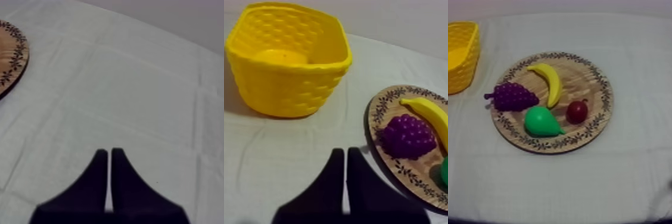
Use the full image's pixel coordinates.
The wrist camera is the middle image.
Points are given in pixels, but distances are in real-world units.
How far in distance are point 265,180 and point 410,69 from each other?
0.517 meters

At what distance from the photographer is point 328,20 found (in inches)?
17.76

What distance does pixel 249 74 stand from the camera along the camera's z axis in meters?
0.293

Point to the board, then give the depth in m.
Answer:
(383, 104), 0.461 m

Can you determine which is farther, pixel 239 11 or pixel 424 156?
pixel 239 11

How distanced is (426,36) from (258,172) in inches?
26.73

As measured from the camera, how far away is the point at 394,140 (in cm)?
35.2

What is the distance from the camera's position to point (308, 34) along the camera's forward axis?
482mm

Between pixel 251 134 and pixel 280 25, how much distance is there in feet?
0.837

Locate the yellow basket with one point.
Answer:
(288, 59)

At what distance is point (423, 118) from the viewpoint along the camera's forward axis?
1.553ft

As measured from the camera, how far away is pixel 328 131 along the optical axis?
381 mm

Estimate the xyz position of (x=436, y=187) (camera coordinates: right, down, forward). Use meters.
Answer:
(0.167, 0.127, 0.342)

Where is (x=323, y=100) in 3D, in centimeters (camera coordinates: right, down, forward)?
(-2.0, -1.8, 36.9)

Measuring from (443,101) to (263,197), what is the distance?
1.560 feet

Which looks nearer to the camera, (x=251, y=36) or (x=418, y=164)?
(x=418, y=164)

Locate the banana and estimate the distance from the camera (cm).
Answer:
(434, 121), 45.4 cm

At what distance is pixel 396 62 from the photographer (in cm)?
63.9

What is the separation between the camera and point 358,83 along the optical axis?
511 millimetres

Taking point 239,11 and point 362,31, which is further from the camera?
point 362,31
